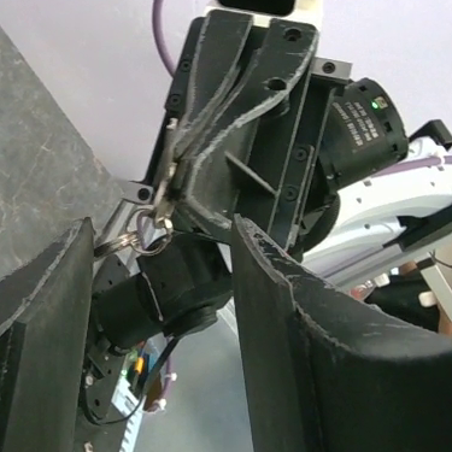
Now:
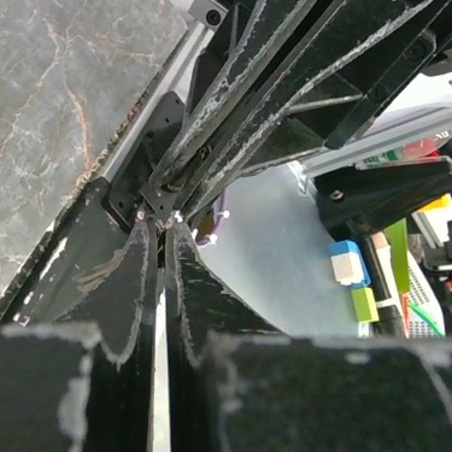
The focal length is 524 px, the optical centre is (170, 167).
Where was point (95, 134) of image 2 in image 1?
hidden
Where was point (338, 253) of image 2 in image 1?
hidden
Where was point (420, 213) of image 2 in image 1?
hidden
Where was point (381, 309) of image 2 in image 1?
out of view
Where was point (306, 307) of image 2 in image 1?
out of view
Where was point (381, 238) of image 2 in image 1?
hidden
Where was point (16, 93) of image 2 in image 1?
out of view
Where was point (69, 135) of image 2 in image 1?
hidden
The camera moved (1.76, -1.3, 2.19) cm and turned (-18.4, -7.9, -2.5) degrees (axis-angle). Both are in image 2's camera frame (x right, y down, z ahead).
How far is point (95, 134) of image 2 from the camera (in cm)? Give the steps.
Same point in image 1: hidden, so can't triangulate
Depth by eye ≈ 48.6 cm
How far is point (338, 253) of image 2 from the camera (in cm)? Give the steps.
Same point in image 1: hidden, so can't triangulate
Depth by eye ≈ 81.3 cm
